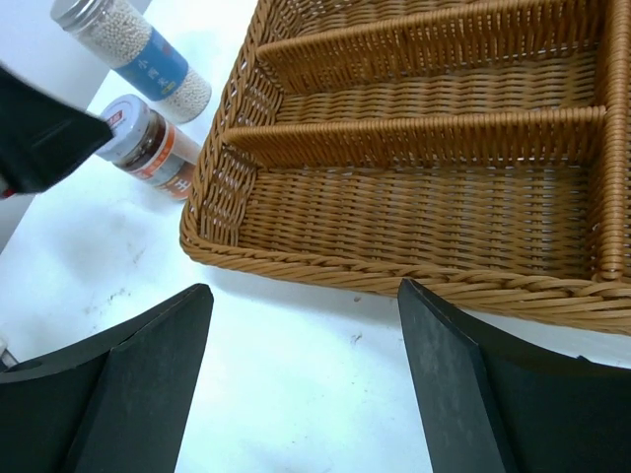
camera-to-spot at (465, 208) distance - 26 cm
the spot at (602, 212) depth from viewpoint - 18 cm
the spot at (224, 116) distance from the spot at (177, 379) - 25 cm
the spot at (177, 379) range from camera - 11 cm
